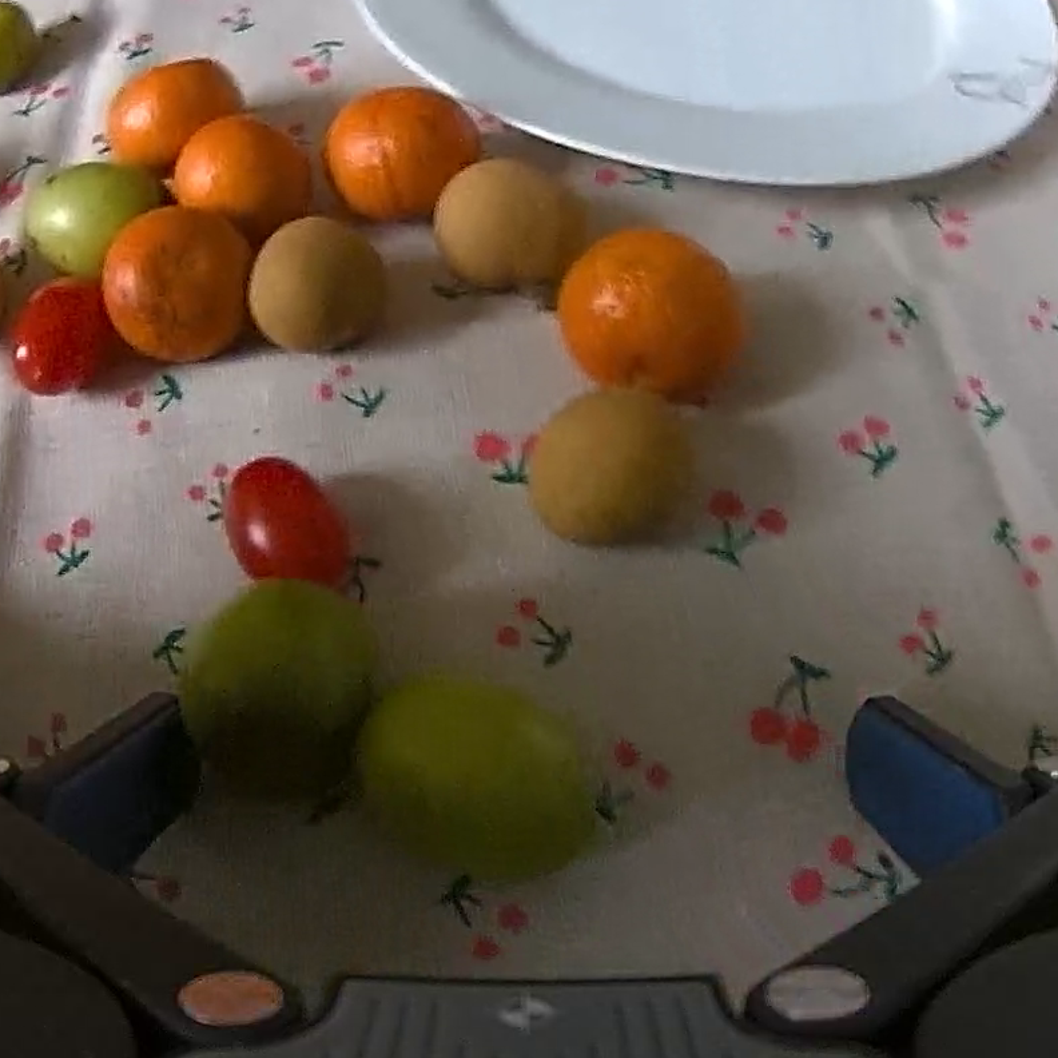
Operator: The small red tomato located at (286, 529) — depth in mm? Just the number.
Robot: 163
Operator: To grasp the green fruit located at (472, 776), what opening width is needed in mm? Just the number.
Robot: 37
